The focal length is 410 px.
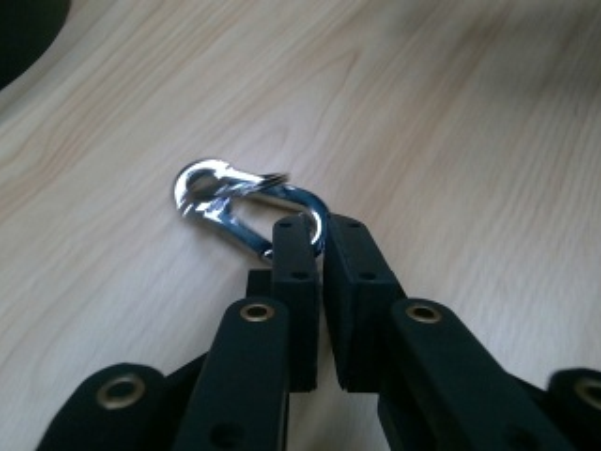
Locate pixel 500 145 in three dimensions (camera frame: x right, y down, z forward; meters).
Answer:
(0.066, -0.027, 0.139)

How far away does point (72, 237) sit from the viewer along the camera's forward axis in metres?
0.114

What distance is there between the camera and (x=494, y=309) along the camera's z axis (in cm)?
11.2

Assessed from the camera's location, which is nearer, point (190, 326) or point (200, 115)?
point (190, 326)

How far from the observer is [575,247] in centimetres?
12.2

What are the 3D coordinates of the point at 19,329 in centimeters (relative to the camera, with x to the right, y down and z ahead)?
(-7.3, 2.7, 10.1)

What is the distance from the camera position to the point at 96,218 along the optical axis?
0.385ft

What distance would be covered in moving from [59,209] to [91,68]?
0.061 m

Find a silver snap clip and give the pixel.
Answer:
(239,202)

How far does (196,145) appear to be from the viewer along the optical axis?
0.133m

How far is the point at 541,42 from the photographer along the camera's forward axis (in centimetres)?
16.6

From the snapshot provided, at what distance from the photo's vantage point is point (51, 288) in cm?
10.7

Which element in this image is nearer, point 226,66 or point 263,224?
point 263,224

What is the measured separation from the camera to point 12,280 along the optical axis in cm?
10.7

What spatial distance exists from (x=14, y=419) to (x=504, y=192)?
0.147 metres

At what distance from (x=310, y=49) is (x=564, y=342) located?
0.417 ft

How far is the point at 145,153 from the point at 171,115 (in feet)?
0.058
